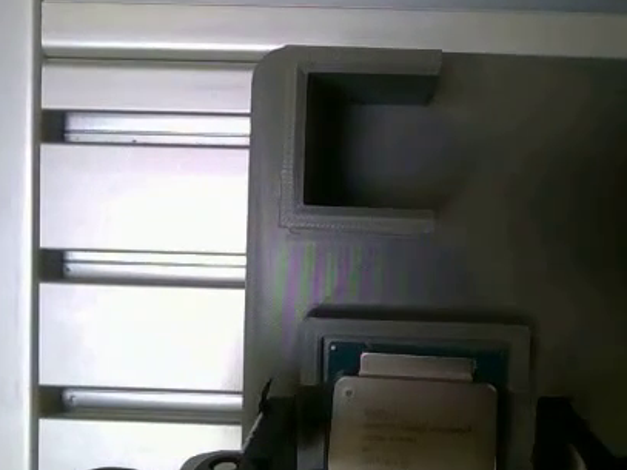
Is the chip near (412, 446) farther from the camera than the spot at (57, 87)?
No.
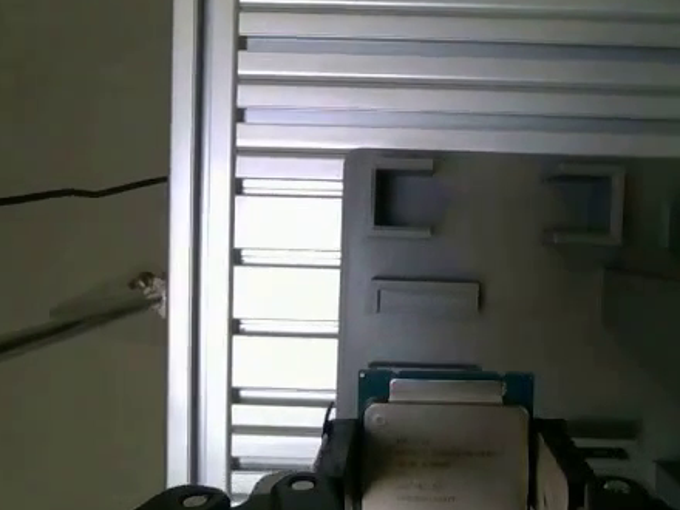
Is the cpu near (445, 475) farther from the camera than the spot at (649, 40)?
No.
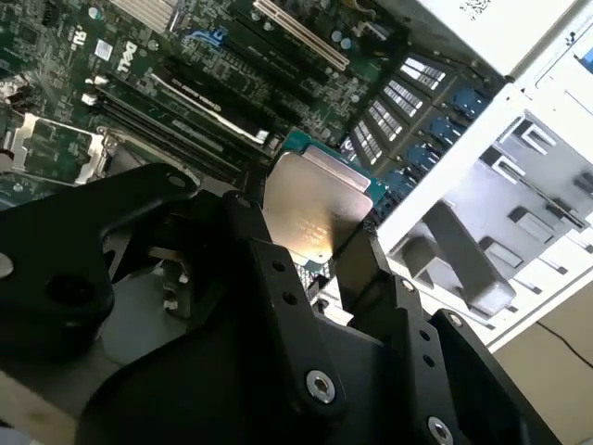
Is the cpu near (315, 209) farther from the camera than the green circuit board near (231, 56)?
No.
